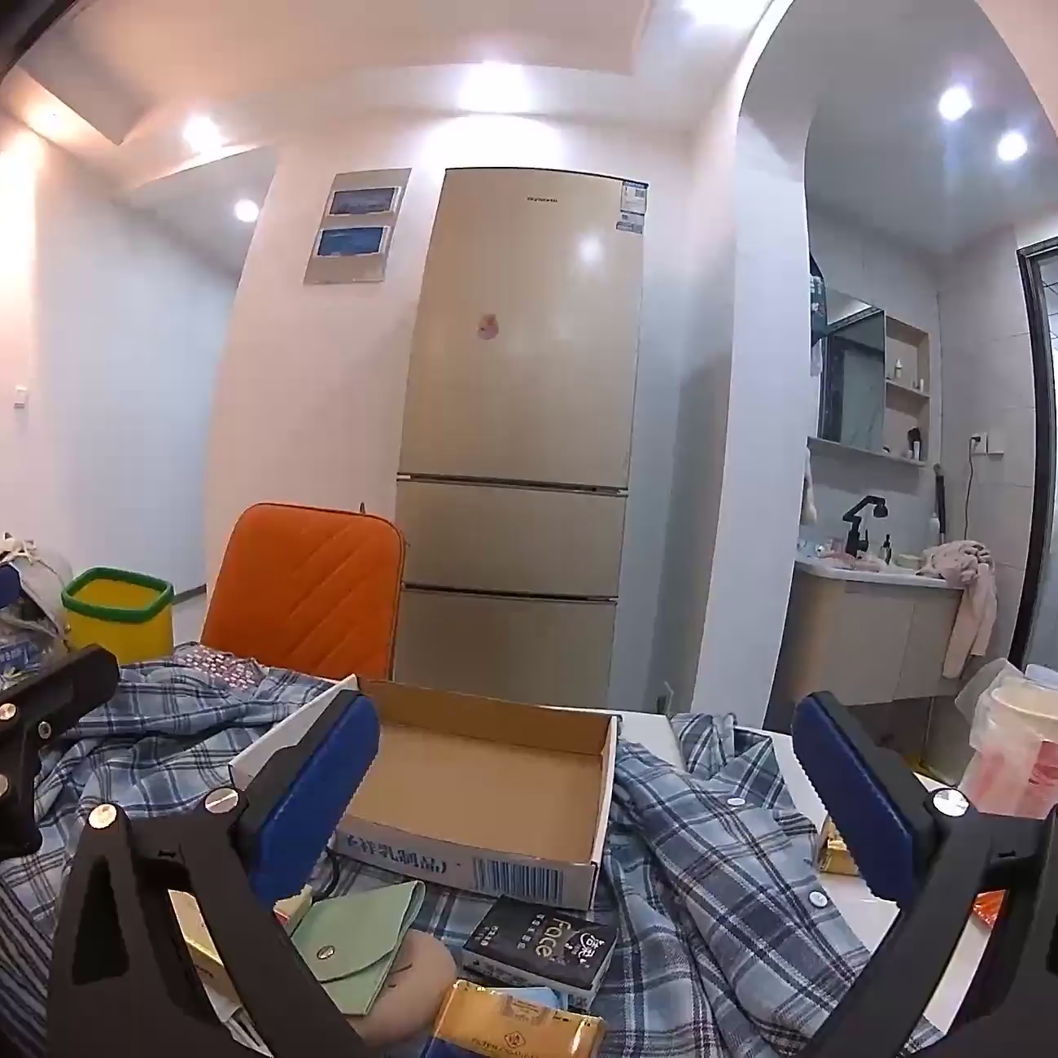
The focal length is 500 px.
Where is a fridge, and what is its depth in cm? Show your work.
Pixel: (516, 427)
Opposite edges: (403, 423), (630, 444)
Size in pixels = sqrt((630 - 403)^2 + (444 - 423)^2) = 228 px
Physical size: about 51.0 cm
Distance from the camera = focal length * physical size / size in pixels = 500 * 51.0 / 228 = 111.8 cm
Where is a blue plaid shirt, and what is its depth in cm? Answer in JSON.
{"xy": [729, 960], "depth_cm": 16.9}
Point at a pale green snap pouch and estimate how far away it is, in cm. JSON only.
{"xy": [349, 938], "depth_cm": 15.0}
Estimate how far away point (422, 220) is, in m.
1.422
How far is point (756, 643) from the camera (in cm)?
126.5
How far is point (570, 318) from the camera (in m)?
1.048
